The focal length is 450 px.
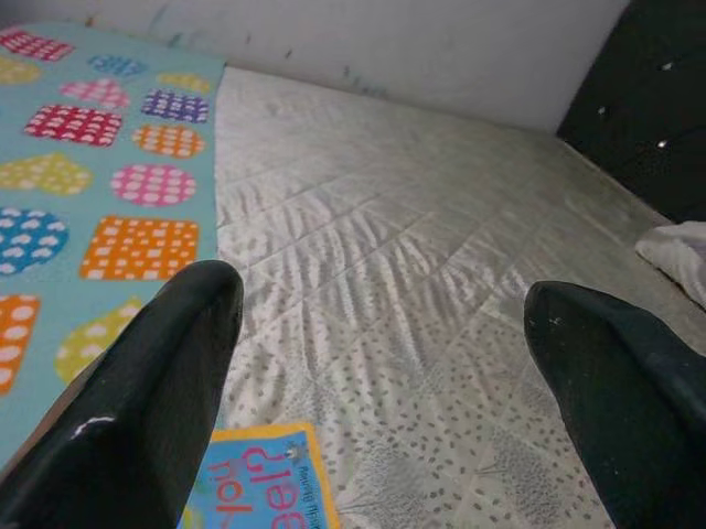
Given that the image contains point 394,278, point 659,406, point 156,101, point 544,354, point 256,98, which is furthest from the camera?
point 256,98

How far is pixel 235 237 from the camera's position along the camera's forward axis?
0.672 meters

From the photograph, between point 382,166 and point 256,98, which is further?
point 256,98

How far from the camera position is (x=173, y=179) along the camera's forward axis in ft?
2.469

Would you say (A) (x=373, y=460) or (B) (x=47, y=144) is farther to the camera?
(B) (x=47, y=144)

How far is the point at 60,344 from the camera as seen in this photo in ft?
1.480

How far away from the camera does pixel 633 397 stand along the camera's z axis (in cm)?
6.8

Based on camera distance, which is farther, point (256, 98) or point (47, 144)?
point (256, 98)

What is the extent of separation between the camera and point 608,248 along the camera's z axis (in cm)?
102.2

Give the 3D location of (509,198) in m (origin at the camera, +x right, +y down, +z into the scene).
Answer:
(0.364, -0.161, 1.084)

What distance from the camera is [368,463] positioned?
1.451ft

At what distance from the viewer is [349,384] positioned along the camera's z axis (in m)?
0.512

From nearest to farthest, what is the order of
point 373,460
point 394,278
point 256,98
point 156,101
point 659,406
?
point 659,406 < point 373,460 < point 394,278 < point 156,101 < point 256,98

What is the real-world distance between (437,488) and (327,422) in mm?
127

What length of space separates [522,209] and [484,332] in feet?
1.650

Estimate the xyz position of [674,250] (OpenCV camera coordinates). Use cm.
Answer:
(68.3, -3.2, 96.3)

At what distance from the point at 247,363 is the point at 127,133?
0.566 m

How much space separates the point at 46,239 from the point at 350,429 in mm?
449

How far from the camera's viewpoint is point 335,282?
25.57 inches

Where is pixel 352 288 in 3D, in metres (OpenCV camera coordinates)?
(-0.009, 0.033, 0.648)

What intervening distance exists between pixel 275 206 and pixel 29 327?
405mm

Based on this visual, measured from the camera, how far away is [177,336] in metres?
0.069

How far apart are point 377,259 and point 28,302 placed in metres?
0.461
